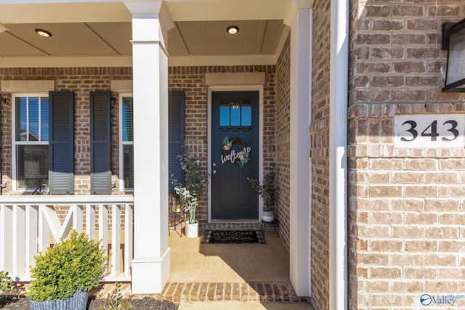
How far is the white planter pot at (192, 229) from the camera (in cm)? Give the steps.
Edges: (188, 220), (188, 237)
True size ≈ 26.2 cm
Size in pixels = 237 − 220 = 17 px
Focal length ≈ 250 px
Distance = focal length × true size ÷ size in pixels = 250 × 26.2 ÷ 17 = 385.3 cm
